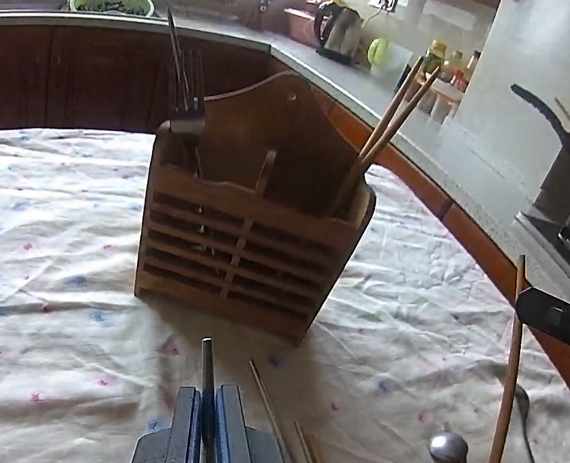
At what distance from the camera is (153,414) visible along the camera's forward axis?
23.3 centimetres

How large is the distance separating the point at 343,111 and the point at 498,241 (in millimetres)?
534

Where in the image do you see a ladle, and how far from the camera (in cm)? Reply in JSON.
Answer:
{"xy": [451, 449], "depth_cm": 28.4}

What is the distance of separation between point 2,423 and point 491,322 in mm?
512

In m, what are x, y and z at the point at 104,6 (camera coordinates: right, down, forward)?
(-0.610, -0.862, 1.300)

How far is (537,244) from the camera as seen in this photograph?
63.3 cm

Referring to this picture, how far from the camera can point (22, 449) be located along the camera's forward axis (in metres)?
0.179

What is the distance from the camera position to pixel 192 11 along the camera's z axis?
152.0 centimetres

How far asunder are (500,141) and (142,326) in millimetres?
985

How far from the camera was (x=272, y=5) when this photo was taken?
1.684 m

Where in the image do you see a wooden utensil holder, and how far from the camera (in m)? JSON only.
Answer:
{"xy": [250, 239], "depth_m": 0.282}

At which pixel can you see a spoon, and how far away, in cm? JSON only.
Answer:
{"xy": [529, 444], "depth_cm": 32.9}

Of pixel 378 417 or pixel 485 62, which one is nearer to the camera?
pixel 378 417

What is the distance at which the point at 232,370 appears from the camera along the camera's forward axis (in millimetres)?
287

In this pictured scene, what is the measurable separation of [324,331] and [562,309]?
0.713 feet

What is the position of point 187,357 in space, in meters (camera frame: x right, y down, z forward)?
(-0.067, 0.089, 0.281)

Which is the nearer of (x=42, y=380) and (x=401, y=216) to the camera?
(x=42, y=380)

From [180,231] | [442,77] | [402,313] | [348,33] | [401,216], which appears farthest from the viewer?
[348,33]

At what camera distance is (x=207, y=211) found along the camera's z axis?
275 millimetres

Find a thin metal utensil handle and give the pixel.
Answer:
(208, 376)

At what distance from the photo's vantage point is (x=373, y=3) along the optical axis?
170.1 centimetres
